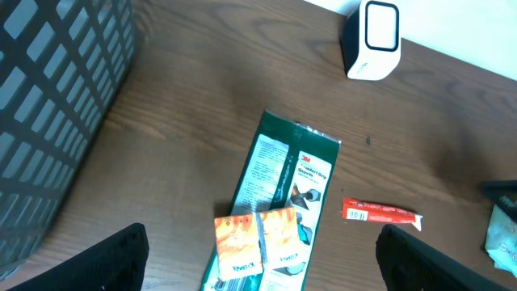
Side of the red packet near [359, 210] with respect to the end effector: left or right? right
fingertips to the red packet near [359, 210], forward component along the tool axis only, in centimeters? 27 cm
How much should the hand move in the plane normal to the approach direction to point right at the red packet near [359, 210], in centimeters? 16 cm right; 21 cm down
